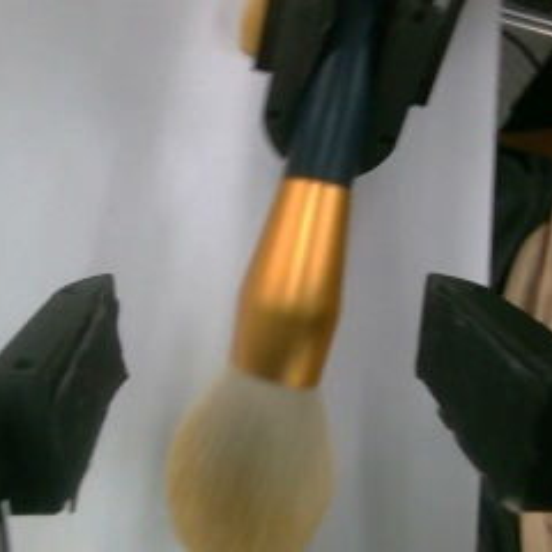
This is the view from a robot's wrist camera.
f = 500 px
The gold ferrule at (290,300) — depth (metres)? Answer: 0.109 m
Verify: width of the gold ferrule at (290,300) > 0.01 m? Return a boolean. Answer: true
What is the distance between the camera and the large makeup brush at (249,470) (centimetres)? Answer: 10.9 cm
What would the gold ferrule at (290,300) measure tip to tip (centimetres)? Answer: 4.5 cm
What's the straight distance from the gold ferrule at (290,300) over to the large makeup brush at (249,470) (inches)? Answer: 1.5 in
